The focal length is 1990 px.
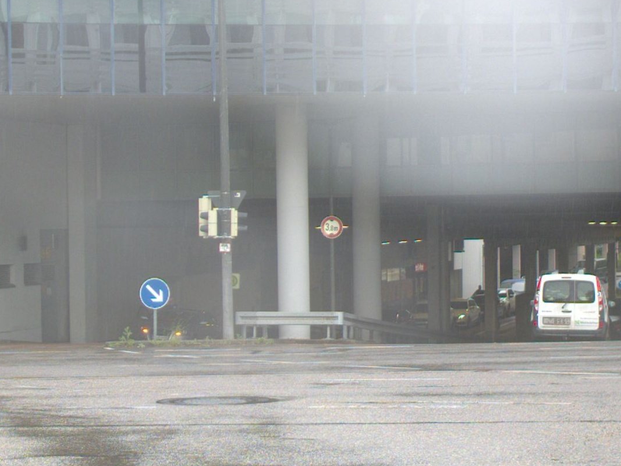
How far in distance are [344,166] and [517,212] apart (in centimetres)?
1109

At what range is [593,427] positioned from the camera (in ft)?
53.4

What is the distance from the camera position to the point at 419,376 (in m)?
23.8

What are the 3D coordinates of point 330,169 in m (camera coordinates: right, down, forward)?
(0.59, -1.87, 58.90)

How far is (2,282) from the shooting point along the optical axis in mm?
54352

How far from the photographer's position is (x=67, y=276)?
58.8 m

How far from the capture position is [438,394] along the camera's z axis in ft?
66.4

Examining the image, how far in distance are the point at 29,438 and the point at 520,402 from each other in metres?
5.40

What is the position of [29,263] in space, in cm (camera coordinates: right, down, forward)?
(-794, 85, 5621)

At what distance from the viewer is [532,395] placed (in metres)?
20.0

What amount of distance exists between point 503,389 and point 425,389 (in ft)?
2.75

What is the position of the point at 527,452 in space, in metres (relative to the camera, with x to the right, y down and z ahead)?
(1.52, 1.53, 14.05)

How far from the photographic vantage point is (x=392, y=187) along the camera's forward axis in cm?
5769

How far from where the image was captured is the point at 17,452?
14680 millimetres

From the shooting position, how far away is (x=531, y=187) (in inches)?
2257
